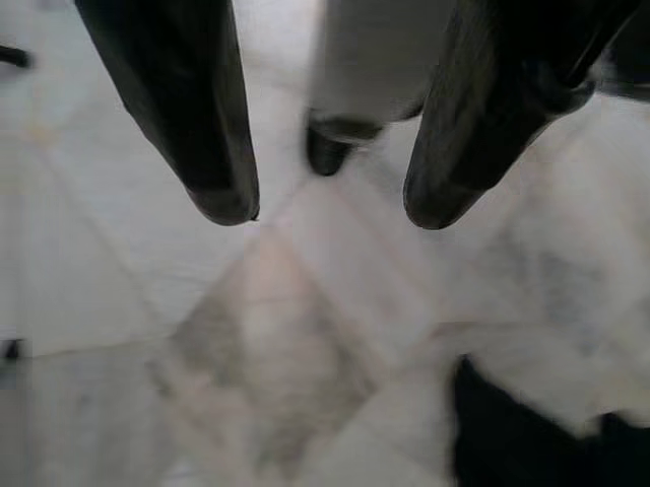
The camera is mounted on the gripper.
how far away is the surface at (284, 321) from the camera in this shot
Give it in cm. About 59.7cm from the camera.
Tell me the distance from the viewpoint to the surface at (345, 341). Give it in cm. Looks like 60.3cm.
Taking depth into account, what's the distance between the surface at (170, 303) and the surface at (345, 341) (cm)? 25.8cm or so.
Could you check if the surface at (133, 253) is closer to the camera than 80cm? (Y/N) Y
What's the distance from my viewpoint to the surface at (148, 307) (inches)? The depth is 23.2in.
